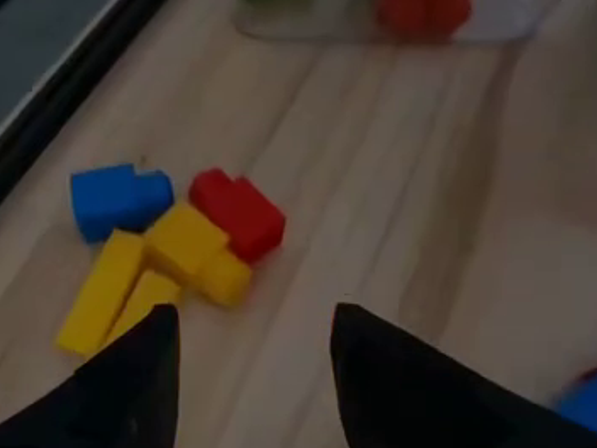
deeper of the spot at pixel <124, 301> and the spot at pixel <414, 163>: the spot at pixel <414, 163>
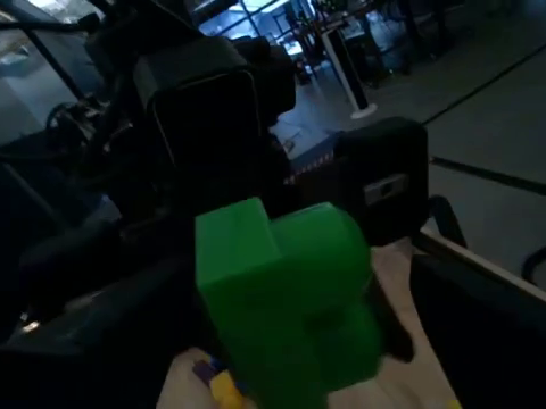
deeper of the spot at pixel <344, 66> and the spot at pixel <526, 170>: the spot at pixel <344, 66>
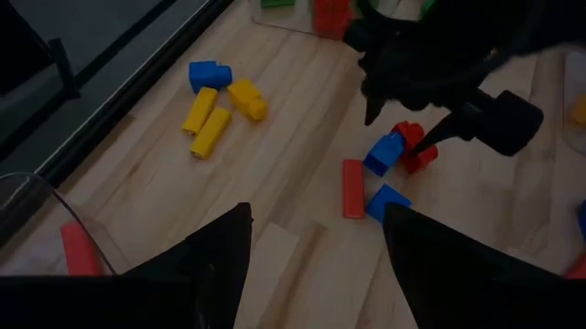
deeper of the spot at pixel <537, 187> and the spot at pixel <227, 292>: the spot at pixel <537, 187>
